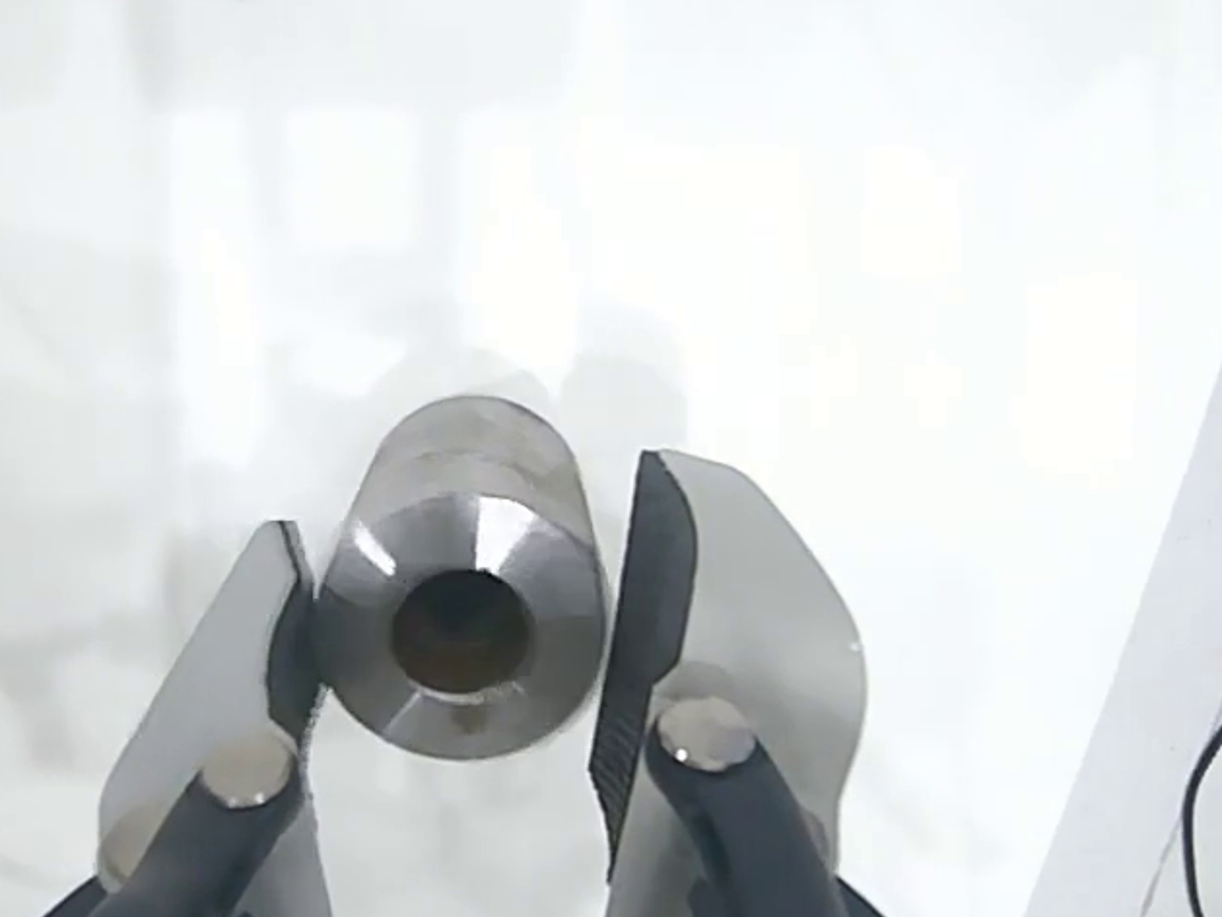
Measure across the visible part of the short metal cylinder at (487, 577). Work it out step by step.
True size: about 3.0 cm
Opposite edges: (323, 577), (603, 577)
Size in the image = 603 - 323 = 280 px
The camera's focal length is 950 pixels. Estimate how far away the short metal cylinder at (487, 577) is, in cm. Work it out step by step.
Depth = focal length * true size / size in the image = 950 * 3.0 / 280 = 10.2 cm
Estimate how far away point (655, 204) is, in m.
0.147
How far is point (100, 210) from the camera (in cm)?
15.2
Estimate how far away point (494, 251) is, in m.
0.151
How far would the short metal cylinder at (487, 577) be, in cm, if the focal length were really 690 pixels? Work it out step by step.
Depth = focal length * true size / size in the image = 690 * 3.0 / 280 = 7.4 cm
